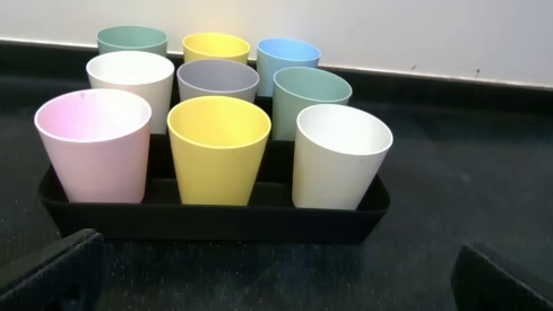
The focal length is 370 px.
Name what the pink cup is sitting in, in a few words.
A black tray

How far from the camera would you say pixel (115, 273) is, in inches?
10.1

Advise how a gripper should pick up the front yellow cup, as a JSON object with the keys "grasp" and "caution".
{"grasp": "pinch the rim from above, with one finger inside the cup and one outside", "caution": "grip gently and lift straight up to avoid knocking the neighbouring cups"}

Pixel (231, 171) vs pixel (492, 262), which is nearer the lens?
pixel (492, 262)

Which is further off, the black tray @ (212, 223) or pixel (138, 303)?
black tray @ (212, 223)

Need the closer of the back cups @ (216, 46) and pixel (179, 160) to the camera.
pixel (179, 160)

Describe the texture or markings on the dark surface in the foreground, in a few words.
Glossy black with fine pale speckles

